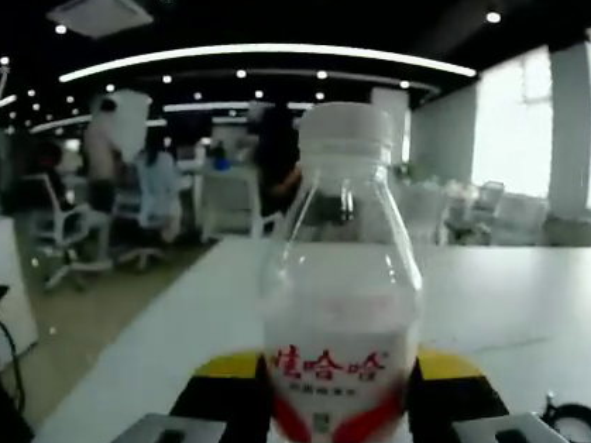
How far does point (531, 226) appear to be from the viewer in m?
1.859

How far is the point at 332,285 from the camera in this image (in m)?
0.078

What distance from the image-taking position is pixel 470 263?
0.767 meters

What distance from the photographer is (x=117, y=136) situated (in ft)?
8.504

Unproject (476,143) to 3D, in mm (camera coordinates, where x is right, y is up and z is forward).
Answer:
(2570, 1154, 3645)

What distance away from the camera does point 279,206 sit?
8.175 ft

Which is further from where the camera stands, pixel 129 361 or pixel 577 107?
pixel 577 107

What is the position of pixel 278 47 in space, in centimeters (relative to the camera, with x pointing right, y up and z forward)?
(-28.0, 223.1, 339.2)

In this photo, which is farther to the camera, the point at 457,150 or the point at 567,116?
the point at 457,150

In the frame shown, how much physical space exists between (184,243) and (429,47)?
408.3cm

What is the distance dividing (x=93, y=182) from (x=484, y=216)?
3.825 meters

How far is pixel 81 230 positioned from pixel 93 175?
0.801m

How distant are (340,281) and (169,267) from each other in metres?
2.916

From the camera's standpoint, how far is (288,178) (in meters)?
2.420

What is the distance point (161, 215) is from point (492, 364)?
103.36 inches

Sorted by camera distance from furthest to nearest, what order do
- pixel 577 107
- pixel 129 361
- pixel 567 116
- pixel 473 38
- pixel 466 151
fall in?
pixel 466 151 > pixel 473 38 > pixel 567 116 > pixel 577 107 > pixel 129 361

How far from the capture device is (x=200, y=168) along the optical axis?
310.6cm

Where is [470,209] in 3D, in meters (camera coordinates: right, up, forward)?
(1.723, 0.124, 2.604)

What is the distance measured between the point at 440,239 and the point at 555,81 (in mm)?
2172

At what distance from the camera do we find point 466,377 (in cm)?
7.2

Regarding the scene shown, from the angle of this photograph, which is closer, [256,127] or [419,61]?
[256,127]

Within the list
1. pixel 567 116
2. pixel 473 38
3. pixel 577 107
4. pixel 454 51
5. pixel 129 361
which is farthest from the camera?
pixel 454 51

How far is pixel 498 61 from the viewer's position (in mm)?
2905
